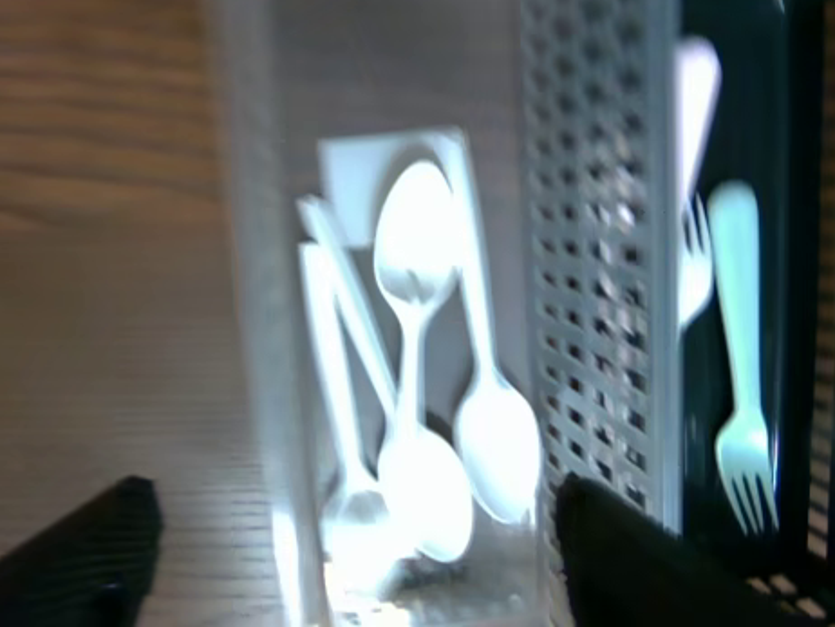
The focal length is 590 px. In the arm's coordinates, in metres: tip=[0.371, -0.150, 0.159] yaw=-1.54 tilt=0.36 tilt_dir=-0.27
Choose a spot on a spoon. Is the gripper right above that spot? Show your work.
Spoon: at (425, 485)
Where the gripper would land: (306, 339)
Offset right in the image ≈ 0.055 m
Offset up in the image ≈ -0.069 m
Image right, in the arm's axes = (cos(yaw), sin(yaw)) = (cos(-1.54), sin(-1.54)) = (0.031, -1.000)
Image up, in the arm's axes = (-sin(yaw), cos(yaw)) = (1.000, 0.031)
Move = offset right * image right + offset up * image up = 0.055 * (0.031, -1.000) + (-0.069) * (1.000, 0.031) = (-0.067, -0.057) m
New position = tip + move = (0.371, -0.150) + (-0.067, -0.057) = (0.304, -0.207) m
Length of the move = sqrt((-0.067)^2 + (-0.057)^2) = 0.088 m
Lined up (within 0.02 m)? 0.088 >= 0.02, so no
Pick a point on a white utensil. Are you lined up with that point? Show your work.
White utensil: at (741, 438)
Where the gripper would land: (306, 339)
Offset right in the image ≈ 0.199 m
Offset up in the image ≈ -0.045 m
Image right, in the arm's axes = (cos(yaw), sin(yaw)) = (cos(-1.54), sin(-1.54)) = (0.031, -1.000)
Image up, in the arm's axes = (-sin(yaw), cos(yaw)) = (1.000, 0.031)
Move = offset right * image right + offset up * image up = 0.199 * (0.031, -1.000) + (-0.045) * (1.000, 0.031) = (-0.039, -0.200) m
New position = tip + move = (0.371, -0.150) + (-0.039, -0.200) = (0.332, -0.350) m
Length of the move = sqrt((-0.039)^2 + (-0.200)^2) = 0.204 m
Lined up (within 0.02 m)? 0.204 >= 0.02, so no
